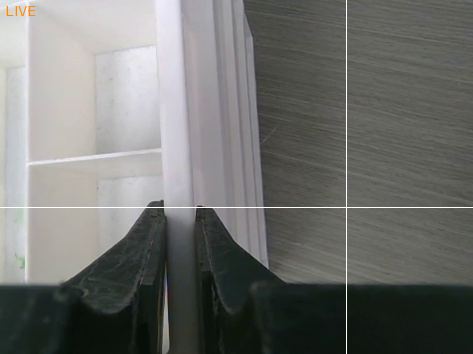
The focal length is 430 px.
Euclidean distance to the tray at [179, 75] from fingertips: 5 cm
